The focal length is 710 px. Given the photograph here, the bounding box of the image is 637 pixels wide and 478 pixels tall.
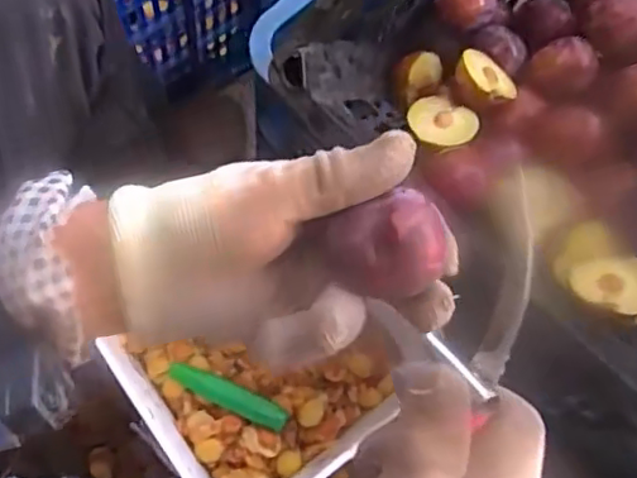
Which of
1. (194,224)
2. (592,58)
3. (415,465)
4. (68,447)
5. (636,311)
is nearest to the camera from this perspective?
(415,465)

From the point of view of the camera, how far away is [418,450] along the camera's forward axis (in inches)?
9.85

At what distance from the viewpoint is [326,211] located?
11.39 inches

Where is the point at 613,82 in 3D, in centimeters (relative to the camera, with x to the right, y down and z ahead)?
(23.0, -12.3, 57.5)

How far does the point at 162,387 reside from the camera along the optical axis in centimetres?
61.0

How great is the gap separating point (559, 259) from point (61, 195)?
0.342 meters

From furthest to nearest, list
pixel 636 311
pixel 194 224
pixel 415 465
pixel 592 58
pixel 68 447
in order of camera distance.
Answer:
pixel 592 58
pixel 68 447
pixel 636 311
pixel 194 224
pixel 415 465

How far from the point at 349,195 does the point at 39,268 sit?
122mm

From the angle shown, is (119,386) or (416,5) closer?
(119,386)

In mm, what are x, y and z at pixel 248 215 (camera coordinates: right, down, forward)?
(-28, -9, 278)

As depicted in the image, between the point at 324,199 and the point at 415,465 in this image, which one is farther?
the point at 324,199

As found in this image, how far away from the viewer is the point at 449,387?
0.251 metres

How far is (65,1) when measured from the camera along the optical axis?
0.371 metres

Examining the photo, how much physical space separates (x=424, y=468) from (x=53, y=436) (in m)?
0.368

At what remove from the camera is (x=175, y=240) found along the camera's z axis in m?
0.282

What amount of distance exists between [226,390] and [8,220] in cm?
37.1

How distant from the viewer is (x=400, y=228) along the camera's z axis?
0.935 feet

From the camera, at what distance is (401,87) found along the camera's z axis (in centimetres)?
59.5

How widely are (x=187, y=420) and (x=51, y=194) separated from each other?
375mm

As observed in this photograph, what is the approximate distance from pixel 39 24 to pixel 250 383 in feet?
1.217

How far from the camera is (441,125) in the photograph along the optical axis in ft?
1.851

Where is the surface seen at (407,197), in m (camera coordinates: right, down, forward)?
(0.035, -0.017, 0.289)

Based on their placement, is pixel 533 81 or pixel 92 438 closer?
pixel 92 438
